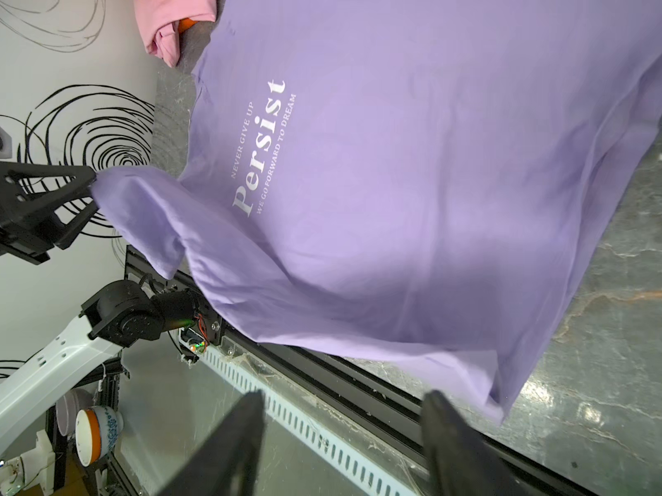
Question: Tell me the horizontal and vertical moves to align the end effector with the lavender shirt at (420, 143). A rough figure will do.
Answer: 8 cm to the right; 5 cm up

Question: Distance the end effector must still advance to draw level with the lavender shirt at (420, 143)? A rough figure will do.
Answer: About 24 cm

